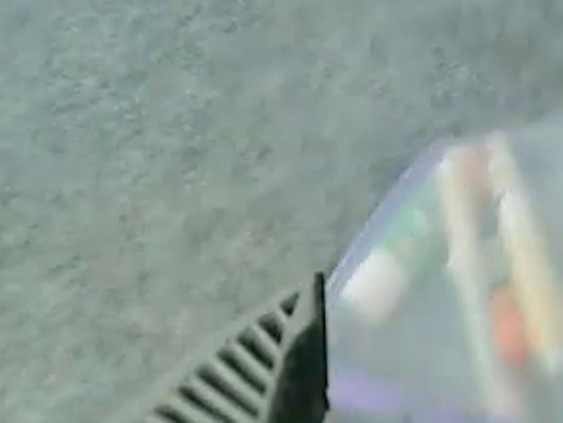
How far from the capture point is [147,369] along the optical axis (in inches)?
14.30

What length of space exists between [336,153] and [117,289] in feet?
0.360

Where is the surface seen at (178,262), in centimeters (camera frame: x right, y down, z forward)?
(-4.3, 2.1, 38.6)

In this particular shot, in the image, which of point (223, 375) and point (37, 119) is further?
point (37, 119)

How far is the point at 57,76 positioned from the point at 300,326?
0.381 meters

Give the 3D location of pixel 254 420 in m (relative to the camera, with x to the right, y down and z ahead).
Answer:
(-0.003, 0.022, 0.095)

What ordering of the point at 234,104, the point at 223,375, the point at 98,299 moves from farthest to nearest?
1. the point at 234,104
2. the point at 98,299
3. the point at 223,375

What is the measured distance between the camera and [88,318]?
0.382m

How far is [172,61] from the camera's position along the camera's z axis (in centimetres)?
45.1

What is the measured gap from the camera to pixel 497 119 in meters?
0.381

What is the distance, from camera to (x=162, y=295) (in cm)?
37.9

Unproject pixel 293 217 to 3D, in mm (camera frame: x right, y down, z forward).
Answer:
(5, 3, 383)

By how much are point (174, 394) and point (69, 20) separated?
41.7 centimetres

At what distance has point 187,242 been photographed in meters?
0.390

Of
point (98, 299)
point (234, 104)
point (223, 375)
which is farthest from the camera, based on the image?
point (234, 104)

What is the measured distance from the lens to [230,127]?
418mm

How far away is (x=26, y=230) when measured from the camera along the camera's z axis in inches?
16.37

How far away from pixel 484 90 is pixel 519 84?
0.016 metres

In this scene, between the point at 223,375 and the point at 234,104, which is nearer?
the point at 223,375

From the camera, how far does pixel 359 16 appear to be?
0.436m

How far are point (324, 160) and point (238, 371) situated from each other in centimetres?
29.3

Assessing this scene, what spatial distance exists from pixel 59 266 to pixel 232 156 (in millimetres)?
88
